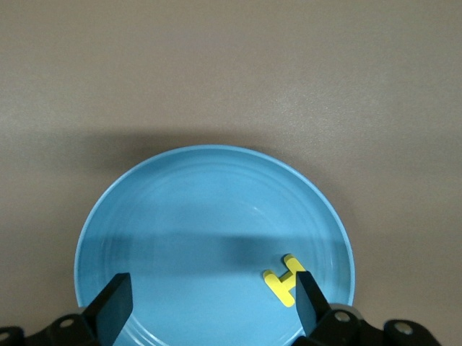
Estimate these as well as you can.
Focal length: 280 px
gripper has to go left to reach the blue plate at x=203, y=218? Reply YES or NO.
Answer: YES
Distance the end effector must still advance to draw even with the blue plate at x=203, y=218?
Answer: 2.0 in
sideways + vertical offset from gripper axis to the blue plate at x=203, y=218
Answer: left 0.4 in, up 0.8 in
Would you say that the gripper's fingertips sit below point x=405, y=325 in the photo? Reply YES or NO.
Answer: NO
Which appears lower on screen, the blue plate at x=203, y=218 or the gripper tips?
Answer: the gripper tips
